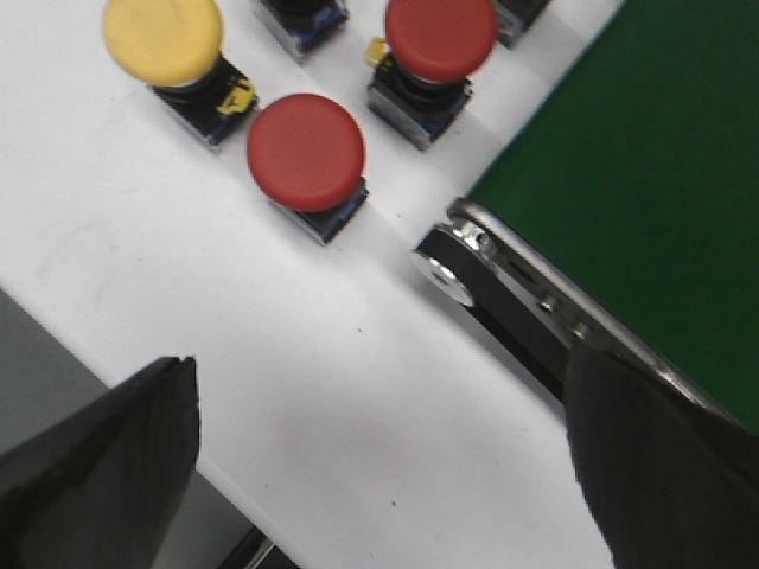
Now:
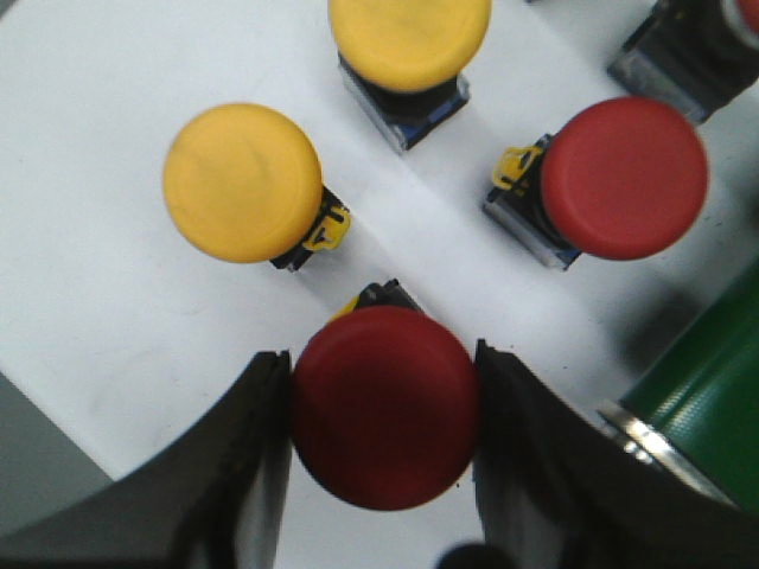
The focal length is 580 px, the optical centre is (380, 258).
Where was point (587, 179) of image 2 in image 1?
[413, 21]
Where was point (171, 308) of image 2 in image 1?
[111, 189]
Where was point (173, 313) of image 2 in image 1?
[113, 192]
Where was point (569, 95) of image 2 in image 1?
hidden
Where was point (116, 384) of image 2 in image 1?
[62, 252]
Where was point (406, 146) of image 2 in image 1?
[302, 50]
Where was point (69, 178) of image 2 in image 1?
[27, 85]
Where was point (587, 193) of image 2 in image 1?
[414, 30]
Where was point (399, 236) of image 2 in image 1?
hidden
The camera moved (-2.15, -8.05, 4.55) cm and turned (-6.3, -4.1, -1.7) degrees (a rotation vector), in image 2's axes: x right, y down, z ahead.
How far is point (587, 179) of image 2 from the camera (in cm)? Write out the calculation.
In image 1: (413, 21)
Lens distortion: small
Corrected for the turn = (413, 21) rotated by (6.3, 4.1, 1.7) degrees = (466, -58)
Disparity in y = -58 - 179 = -237 px
Pixels from centre = -58 - 258 = -316 px
Depth = (focal length × move down - pixels from centre × move ahead) / disparity = (580 × (-8.05) - (-316) × 4.55) / (-237) = (-4669 - (-1437.8)) / (-237) = -3231.2 / (-237) = 13.6 cm
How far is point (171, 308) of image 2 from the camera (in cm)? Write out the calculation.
In image 1: (111, 189)
Lens distortion: small
Corrected for the turn = (111, 189) rotated by (6.3, 4.1, 1.7) degrees = (158, 119)
Disparity in y = 119 - 308 = -189 px
Pixels from centre = 119 - 258 = -139 px
Depth = (focal length × move down - pixels from centre × move ahead) / disparity = (580 × (-8.05) - (-139) × 4.55) / (-189) = (-4669 - (-632.45)) / (-189) = -4036.55 / (-189) = 21.4 cm
